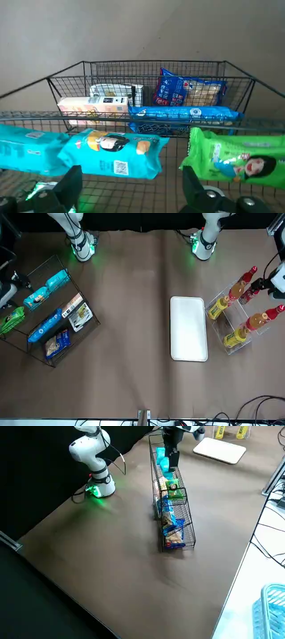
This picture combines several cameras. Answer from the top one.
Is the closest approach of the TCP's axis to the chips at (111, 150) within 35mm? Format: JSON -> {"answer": true}
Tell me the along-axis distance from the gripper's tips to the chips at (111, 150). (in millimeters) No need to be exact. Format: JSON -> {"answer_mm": 20}
